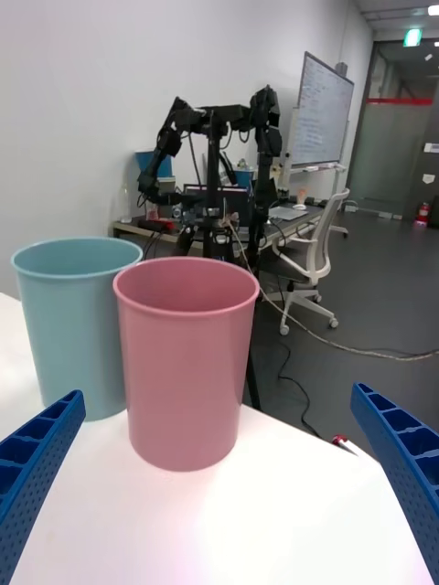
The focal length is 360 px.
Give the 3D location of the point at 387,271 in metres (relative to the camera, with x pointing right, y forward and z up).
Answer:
(1.751, 3.654, 0.241)

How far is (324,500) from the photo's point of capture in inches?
16.16

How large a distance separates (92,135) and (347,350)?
187.8 centimetres

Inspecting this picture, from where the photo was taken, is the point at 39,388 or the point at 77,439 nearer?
the point at 77,439

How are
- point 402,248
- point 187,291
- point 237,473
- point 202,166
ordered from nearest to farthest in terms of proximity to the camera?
point 237,473
point 187,291
point 202,166
point 402,248

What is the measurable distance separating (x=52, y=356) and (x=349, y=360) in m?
2.004

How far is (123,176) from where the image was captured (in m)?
1.995

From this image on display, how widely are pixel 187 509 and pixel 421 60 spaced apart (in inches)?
275.03

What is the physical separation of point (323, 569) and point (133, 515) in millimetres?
198

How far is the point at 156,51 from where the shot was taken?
194.8cm

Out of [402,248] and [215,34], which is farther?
[402,248]

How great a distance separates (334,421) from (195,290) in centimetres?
145.1

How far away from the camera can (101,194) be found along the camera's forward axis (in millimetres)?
1907

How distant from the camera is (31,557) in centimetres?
33.9

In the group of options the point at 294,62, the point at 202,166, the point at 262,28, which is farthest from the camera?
the point at 294,62

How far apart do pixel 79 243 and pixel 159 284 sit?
0.527 feet

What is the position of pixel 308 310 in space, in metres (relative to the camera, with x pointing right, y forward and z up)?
(0.713, 2.769, -0.115)

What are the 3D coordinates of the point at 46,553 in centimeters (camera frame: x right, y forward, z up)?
(-16.4, 34.2, -24.9)

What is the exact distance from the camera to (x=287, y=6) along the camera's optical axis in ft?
9.917

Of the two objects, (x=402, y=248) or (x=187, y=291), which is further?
(x=402, y=248)

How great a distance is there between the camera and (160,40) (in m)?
1.952

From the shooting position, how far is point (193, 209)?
4.228 ft

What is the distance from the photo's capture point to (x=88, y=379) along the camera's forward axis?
471mm
